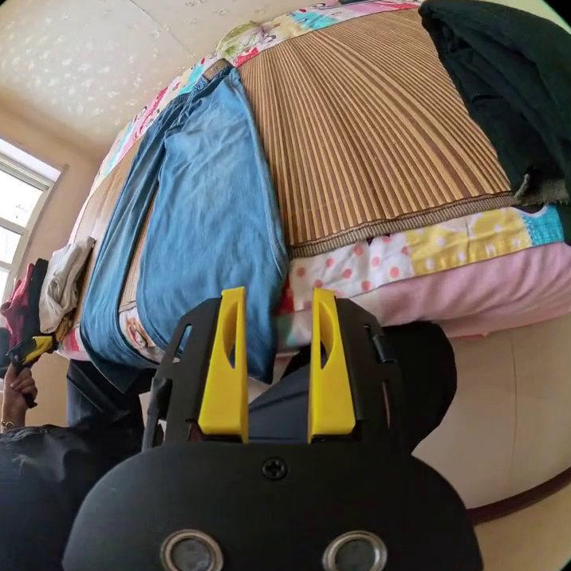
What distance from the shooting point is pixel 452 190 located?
0.161 metres

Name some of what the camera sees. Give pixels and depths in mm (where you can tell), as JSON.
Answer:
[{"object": "brown striped woven mat", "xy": [363, 130], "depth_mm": 226}, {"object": "dark green-black cloth", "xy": [546, 113]}]

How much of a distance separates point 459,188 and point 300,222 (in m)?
0.160

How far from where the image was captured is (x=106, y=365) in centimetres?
46.7

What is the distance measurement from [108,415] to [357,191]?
2.314 ft

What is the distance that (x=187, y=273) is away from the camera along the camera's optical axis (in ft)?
0.888

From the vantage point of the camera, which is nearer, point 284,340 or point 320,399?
point 320,399

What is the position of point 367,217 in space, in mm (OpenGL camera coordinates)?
(76, 63, -195)

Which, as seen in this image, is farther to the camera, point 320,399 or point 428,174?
point 428,174

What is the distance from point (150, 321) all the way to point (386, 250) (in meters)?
0.311

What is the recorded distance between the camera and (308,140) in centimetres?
26.4

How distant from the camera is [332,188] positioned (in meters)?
0.223

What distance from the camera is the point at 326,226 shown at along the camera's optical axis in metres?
0.212

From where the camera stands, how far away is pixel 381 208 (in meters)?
0.192

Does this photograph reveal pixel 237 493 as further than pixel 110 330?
No

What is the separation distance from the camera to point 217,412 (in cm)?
6.0

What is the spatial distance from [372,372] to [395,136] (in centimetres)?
25.4

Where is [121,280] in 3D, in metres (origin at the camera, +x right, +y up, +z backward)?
(-0.324, 0.014, -0.373)
